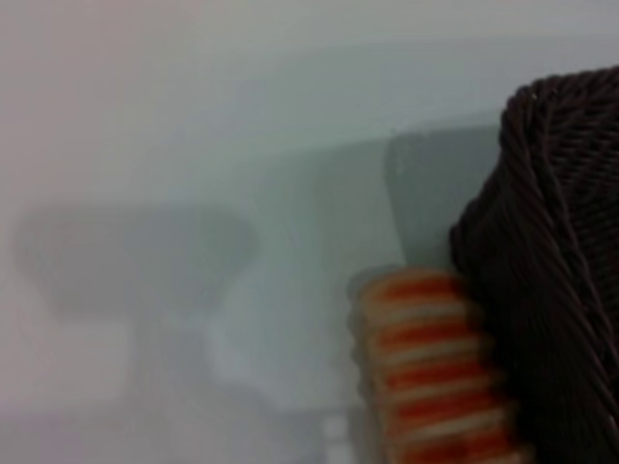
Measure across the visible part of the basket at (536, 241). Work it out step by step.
Real span ~ 14.7 cm
Edges: (534, 82), (534, 444)
Span in the image = 444 - 82 = 362 px
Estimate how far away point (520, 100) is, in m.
0.226
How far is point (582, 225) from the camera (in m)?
0.321
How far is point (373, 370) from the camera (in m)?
0.255
